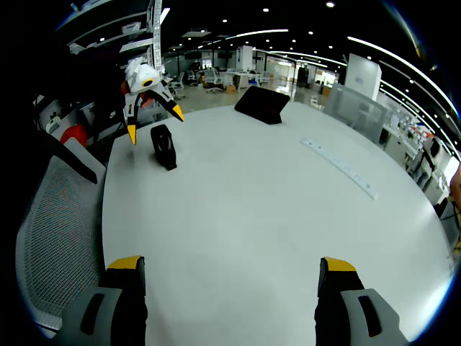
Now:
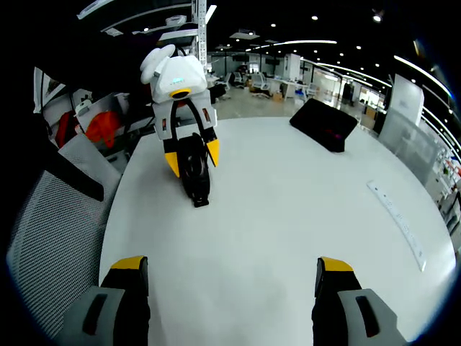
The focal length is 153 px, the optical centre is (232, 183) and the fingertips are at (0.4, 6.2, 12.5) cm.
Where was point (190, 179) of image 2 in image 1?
[162, 152]
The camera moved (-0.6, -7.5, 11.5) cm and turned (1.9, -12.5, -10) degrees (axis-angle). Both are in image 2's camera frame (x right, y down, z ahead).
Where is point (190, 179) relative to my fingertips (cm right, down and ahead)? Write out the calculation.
Match in image 1: (162, 152)
Lens distortion: too large to triangulate
Depth ≈ 23.3 cm
Right of the camera ≈ -6.5 cm
Down from the camera ≈ -0.8 cm
Offset = (right, down, depth) - fingertips = (-6.5, -0.8, 23.3) - (0.4, 6.2, 12.5) = (-6.9, -7.0, 10.8) cm
Would closing now pinch that exact spot? no
